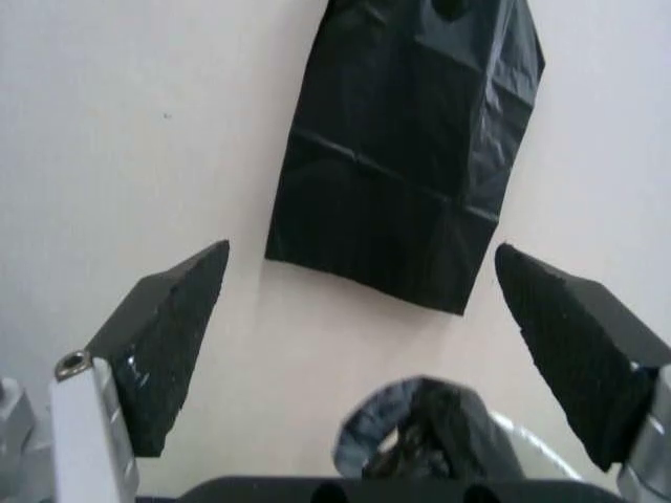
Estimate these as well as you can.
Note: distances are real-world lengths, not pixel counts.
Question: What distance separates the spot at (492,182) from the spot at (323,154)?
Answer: 9.3 inches

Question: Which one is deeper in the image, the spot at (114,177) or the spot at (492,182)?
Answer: the spot at (492,182)

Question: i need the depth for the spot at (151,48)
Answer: 14.1 inches

